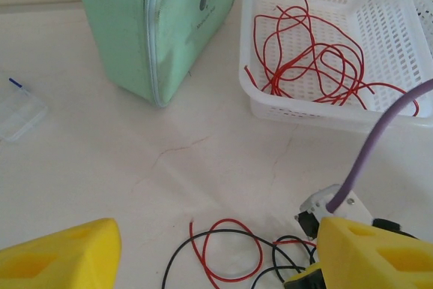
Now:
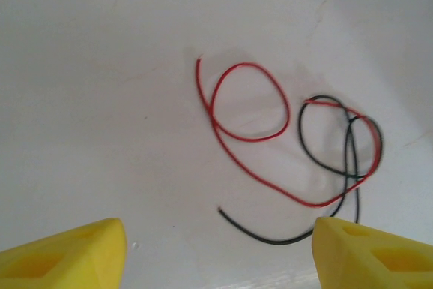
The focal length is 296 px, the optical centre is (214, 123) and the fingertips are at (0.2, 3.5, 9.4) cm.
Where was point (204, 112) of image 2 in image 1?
[199, 262]
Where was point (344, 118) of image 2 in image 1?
[307, 251]
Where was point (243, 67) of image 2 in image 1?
[224, 222]
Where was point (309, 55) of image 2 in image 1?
[271, 205]
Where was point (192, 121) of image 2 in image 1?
[191, 271]
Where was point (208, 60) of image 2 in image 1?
[198, 221]
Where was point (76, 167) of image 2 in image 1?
out of view
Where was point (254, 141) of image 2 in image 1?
[238, 280]
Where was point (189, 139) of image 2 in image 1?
[190, 286]
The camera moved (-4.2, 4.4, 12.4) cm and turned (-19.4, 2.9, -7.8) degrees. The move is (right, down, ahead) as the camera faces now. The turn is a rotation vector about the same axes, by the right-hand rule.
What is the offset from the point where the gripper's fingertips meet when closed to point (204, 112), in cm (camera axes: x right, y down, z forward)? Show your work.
Same point in image 1: (199, 262)
Lens distortion: small
Without the rotation = (199, 262) rotated by (19.4, -2.9, 7.8) degrees = (175, 150)
Disparity in y = 150 - 112 = 38 px
Pixels from centre = 150 - 123 = 27 px
Depth = (focal length · move down - pixels from centre · move ahead) / disparity = (296 · 4.4 - 27 · 12.4) / 38 = (1302.4 - 334.8) / 38 = 967.6 / 38 = 25.5 cm
Right of the camera = (x - centre x) · depth / focal length = (204 - 214) · 25.5 / 296 = -0.9 cm
Down from the camera = (y - centre y) · depth / focal length = (112 - 123) · 25.5 / 296 = -0.9 cm
From the fingertips = (right, down, depth) - fingertips = (-0.9, -0.9, 25.5) - (0.2, 3.5, 9.4) = (-1.1, -4.4, 16.1) cm
If I closed now, would that point be between the fingertips? no
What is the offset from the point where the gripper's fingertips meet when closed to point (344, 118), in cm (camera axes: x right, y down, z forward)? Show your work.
Same point in image 1: (307, 251)
Lens distortion: small
Without the rotation = (307, 251) rotated by (19.4, -2.9, 7.8) degrees = (274, 152)
Disparity in x = 274 - 344 = -70 px
Pixels from centre = 274 - 214 = 60 px
Depth = (focal length · move right - pixels from centre · move ahead) / disparity = (296 · (-4.2) - 60 · 12.4) / (-70) = (-1243.2 - 744) / (-70) = -1987.2 / (-70) = 28.4 cm
Right of the camera ≈ 12.6 cm
Down from the camera ≈ -0.4 cm
From the fingertips = (right, down, depth) - fingertips = (12.6, -0.4, 28.4) - (0.2, 3.5, 9.4) = (12.4, -3.9, 19.0) cm
If I closed now, would that point be between the fingertips? no
